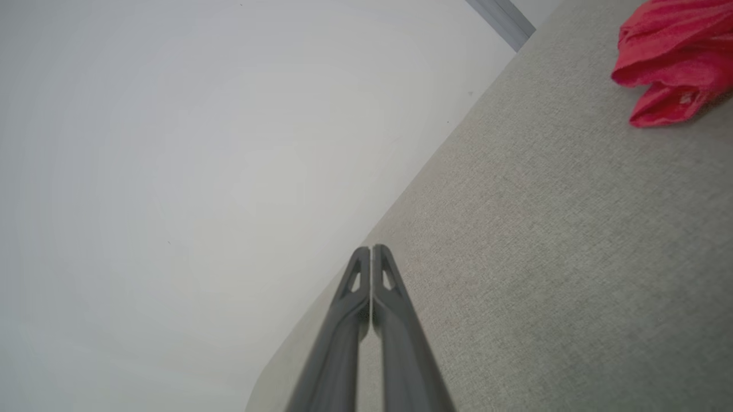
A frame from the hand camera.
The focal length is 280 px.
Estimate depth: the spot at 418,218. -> 338 millimeters
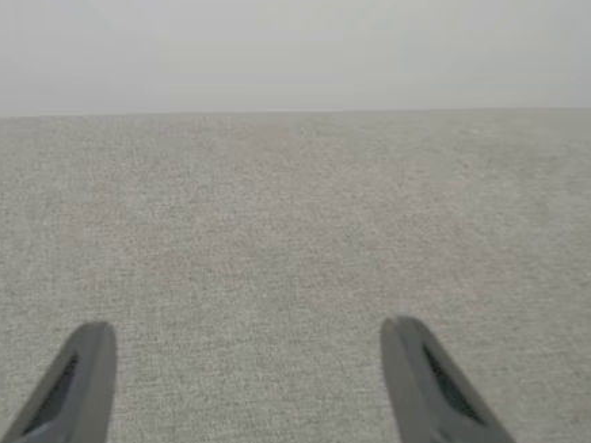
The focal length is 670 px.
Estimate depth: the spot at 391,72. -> 625 millimeters
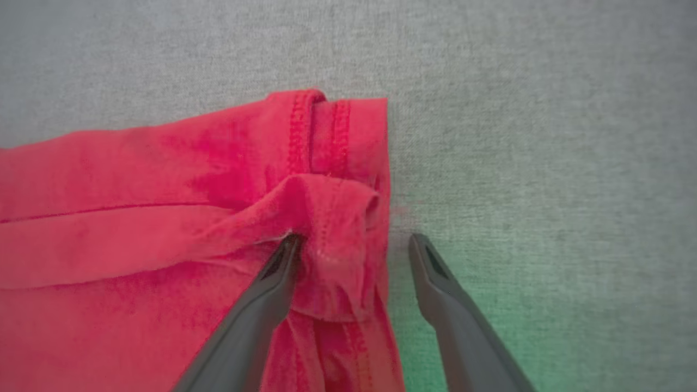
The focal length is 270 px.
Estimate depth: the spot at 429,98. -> 108 millimeters
